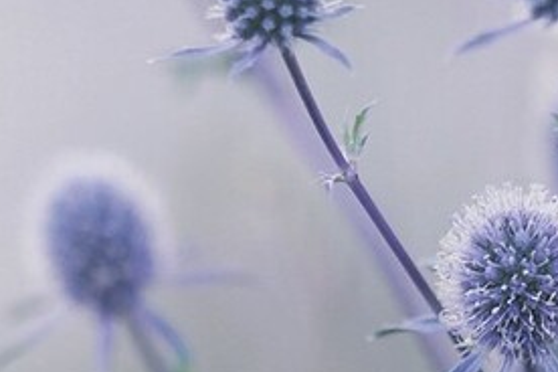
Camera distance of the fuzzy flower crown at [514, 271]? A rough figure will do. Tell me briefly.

I'd estimate 265 mm.

